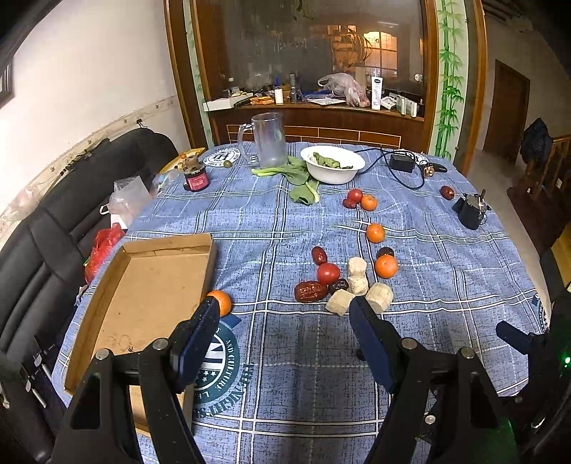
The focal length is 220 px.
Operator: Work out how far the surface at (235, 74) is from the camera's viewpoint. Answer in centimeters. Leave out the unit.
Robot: 108.1
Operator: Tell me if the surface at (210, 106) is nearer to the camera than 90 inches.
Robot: yes
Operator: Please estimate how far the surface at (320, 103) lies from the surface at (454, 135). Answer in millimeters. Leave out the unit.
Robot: 732
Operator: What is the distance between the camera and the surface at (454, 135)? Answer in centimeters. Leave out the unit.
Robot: 79.1
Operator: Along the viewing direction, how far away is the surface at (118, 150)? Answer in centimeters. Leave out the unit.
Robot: 90.4
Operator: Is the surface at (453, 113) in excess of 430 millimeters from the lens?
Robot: yes
